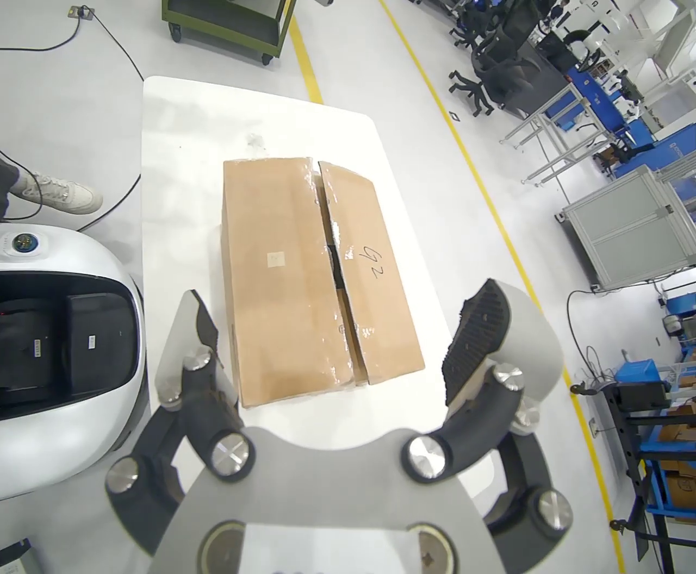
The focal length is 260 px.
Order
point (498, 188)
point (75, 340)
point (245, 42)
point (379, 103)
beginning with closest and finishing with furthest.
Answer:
point (75, 340), point (245, 42), point (379, 103), point (498, 188)

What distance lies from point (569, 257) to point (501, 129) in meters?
1.711

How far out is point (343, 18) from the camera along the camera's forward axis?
2333 mm

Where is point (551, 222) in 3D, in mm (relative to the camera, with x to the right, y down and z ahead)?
(2348, -619, 2616)

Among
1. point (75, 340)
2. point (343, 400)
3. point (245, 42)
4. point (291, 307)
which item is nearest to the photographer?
point (291, 307)

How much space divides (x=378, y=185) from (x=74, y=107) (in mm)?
1285

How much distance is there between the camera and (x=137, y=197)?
3.295ft

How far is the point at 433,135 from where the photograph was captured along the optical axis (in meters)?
2.185

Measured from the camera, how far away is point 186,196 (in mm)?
468

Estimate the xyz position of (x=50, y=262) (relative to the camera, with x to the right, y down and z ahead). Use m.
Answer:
(-0.618, -0.041, 0.547)

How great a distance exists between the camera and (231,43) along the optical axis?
59.54 inches

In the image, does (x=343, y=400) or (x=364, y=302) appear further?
(x=343, y=400)

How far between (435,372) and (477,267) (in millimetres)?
1476

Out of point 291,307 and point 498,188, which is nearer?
point 291,307

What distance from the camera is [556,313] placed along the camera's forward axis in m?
2.012

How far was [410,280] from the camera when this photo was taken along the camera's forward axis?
609 millimetres

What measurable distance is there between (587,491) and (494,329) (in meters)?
2.546

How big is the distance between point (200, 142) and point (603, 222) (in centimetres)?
353.9

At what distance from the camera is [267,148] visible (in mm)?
579

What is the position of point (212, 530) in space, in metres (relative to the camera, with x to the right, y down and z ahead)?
(-0.022, 0.048, 0.047)

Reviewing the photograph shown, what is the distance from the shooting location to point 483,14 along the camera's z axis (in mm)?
3203

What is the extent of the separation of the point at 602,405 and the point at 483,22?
4.749 meters

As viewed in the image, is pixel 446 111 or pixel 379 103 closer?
pixel 379 103
